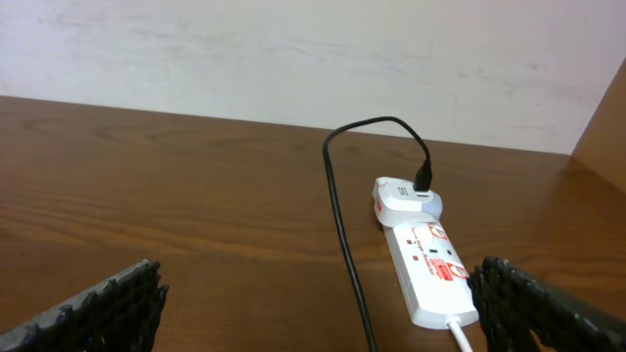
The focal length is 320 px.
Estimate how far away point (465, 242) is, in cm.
38.3
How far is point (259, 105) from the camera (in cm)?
60.5
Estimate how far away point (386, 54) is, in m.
0.56
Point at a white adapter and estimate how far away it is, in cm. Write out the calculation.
Pixel: (431, 270)
Edges: (400, 180), (449, 328)
Size in the image = √((449 − 400)² + (328 − 180)²) = 156 px
True size ≈ 15.8 cm
Distance = focal length × true size / size in the image = 320 × 15.8 / 156 = 32.4 cm
